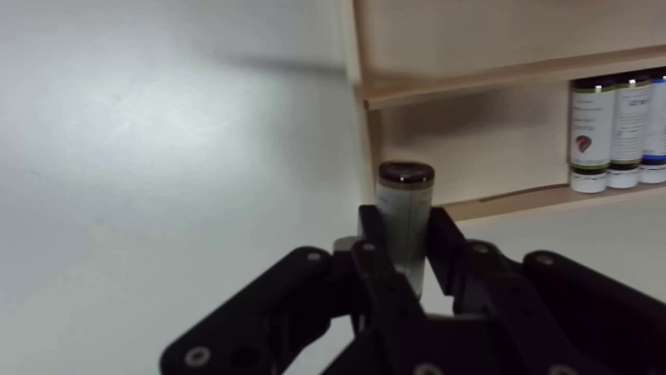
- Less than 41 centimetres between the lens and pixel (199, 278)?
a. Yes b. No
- a
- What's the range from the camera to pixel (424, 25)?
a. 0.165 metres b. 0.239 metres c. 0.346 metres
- b
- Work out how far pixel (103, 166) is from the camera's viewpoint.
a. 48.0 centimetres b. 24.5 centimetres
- b
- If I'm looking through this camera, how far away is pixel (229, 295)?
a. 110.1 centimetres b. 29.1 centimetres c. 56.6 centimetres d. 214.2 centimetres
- b
